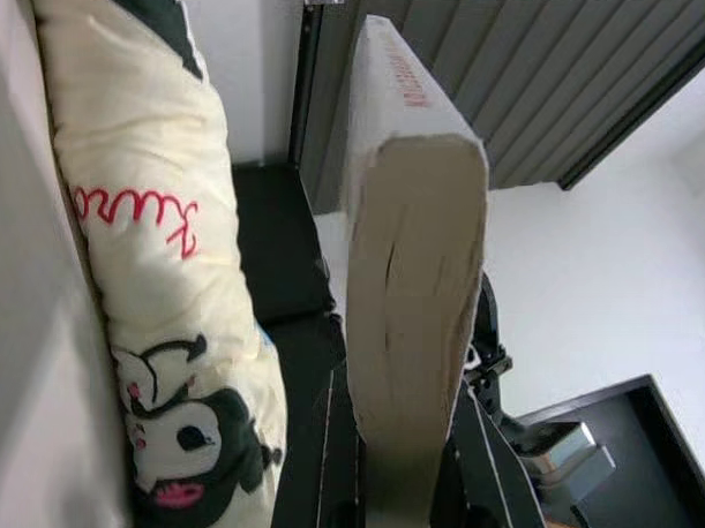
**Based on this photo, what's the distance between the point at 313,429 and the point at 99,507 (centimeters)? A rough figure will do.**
The distance of the point at 313,429 from the point at 99,507 is about 29 cm.

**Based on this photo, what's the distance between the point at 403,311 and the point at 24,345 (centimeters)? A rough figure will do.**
The distance of the point at 403,311 from the point at 24,345 is about 22 cm.

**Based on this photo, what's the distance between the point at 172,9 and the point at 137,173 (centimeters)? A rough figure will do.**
The distance of the point at 172,9 from the point at 137,173 is about 11 cm.

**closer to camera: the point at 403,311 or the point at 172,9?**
Of the two, the point at 403,311 and the point at 172,9, the one nearest the camera is the point at 403,311.

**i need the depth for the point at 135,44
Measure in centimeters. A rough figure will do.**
The camera sees the point at 135,44 at a depth of 30 cm.

